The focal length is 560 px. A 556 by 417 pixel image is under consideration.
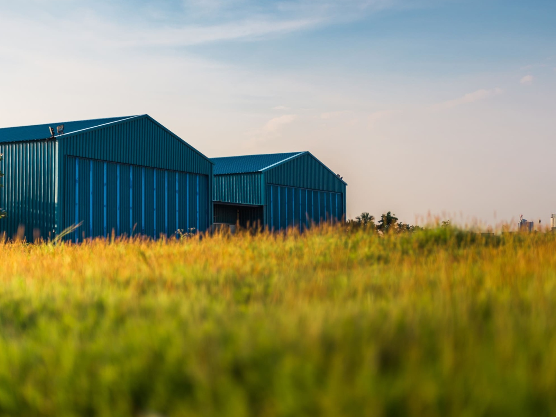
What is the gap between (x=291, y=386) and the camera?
12.1 feet

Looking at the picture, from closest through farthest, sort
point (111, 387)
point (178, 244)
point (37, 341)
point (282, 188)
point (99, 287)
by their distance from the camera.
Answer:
point (111, 387), point (37, 341), point (99, 287), point (178, 244), point (282, 188)

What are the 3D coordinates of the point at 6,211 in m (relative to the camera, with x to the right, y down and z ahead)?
(-12.92, 0.13, 27.18)

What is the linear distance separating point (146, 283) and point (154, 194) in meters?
23.3

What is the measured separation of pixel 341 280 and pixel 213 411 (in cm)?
349

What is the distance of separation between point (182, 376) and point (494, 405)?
86.4 inches

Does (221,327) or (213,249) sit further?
(213,249)

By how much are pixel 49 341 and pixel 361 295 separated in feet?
10.0

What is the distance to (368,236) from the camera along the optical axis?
11.4m

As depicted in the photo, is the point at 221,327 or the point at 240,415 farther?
the point at 221,327

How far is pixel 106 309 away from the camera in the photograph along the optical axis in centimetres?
623

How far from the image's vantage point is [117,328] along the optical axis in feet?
18.0

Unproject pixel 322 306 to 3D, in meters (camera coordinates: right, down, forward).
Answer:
(0.40, 0.89, 5.04)

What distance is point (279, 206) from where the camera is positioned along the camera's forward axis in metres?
40.5

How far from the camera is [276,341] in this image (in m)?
4.30

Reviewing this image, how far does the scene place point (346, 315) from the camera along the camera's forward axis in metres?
4.73

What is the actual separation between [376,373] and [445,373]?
451 millimetres

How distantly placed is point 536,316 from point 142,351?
10.8ft

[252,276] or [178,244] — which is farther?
[178,244]

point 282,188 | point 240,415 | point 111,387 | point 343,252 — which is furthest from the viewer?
point 282,188

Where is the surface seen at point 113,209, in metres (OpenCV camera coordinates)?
(-8.03, 0.06, 27.76)

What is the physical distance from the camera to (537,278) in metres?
6.43

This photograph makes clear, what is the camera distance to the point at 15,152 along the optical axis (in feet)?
88.5
